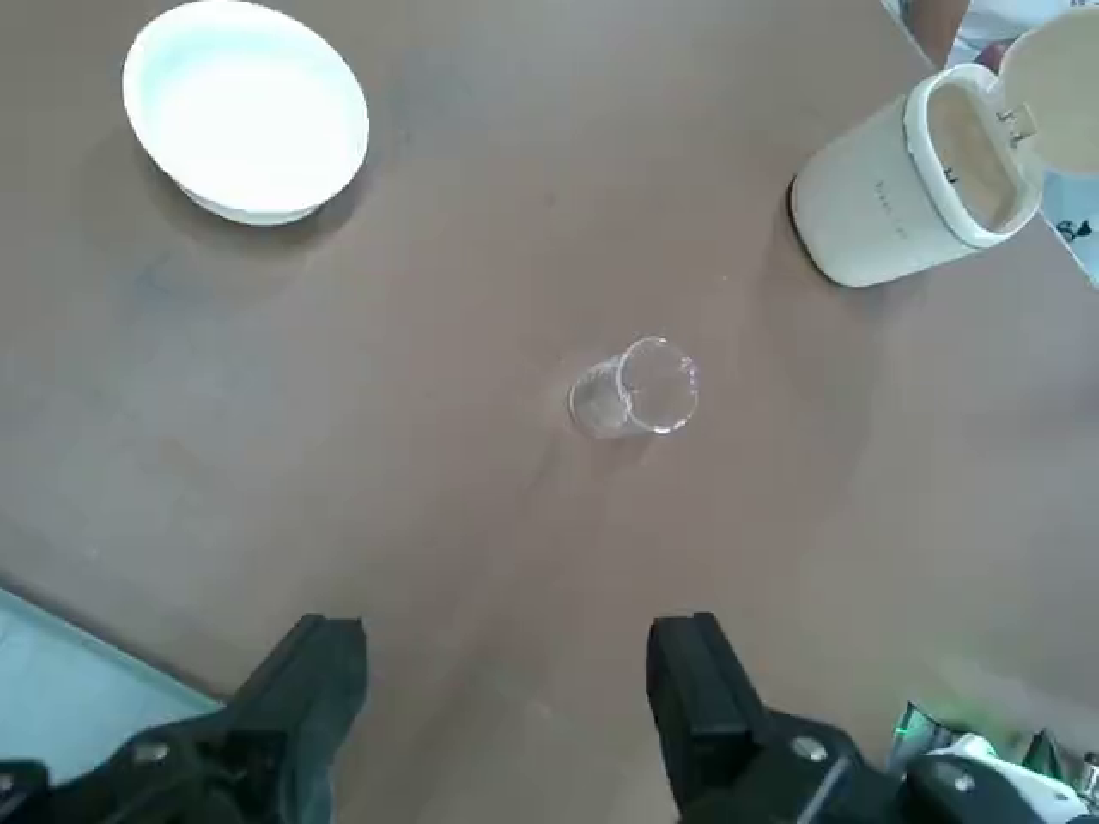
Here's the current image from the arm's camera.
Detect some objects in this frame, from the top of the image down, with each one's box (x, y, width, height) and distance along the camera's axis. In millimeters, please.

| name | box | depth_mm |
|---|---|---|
| white bowl | [122, 0, 247, 225] | 374 |
| white trash bin | [790, 7, 309, 280] | 530 |
| clear glass cup | [568, 336, 131, 103] | 490 |

